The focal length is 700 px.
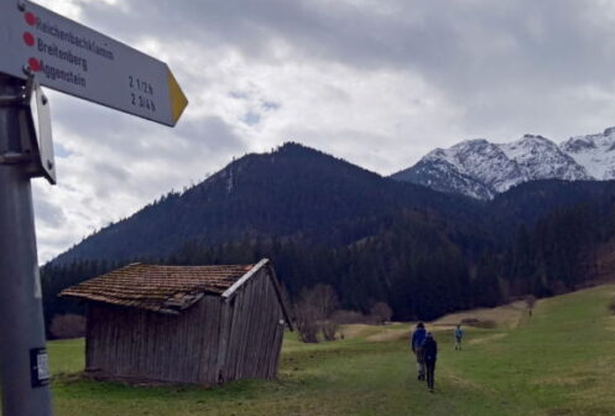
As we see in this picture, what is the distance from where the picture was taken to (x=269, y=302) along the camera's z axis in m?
31.4

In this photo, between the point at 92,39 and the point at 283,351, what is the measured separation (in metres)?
43.6

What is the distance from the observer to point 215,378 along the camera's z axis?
27090mm

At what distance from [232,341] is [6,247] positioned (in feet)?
84.1

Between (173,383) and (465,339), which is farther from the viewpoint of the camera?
(465,339)

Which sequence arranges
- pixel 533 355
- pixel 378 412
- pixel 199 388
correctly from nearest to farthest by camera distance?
pixel 378 412, pixel 199 388, pixel 533 355

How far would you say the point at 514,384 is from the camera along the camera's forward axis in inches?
1108

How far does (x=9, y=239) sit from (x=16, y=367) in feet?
1.82

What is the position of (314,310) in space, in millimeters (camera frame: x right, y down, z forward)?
(647, 9626, 66561)

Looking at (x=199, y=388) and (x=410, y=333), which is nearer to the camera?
(x=199, y=388)

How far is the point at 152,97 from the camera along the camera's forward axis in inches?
168

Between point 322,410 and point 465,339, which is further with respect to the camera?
point 465,339

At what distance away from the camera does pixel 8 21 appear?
3397mm

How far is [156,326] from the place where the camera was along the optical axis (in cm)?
2790

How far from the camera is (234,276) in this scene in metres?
29.1

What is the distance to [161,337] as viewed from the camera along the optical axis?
2775cm

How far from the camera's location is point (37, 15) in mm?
3570

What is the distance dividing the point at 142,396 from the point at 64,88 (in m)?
23.1

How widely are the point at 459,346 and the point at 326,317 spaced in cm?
2387

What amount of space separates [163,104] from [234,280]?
80.9ft

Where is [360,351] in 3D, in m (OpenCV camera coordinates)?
(3.35, 9.11, 45.09)

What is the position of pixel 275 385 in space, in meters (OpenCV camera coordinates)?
(-1.30, 7.05, 28.09)

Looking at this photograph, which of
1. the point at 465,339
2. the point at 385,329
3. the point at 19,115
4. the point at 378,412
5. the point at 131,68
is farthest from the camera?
the point at 385,329
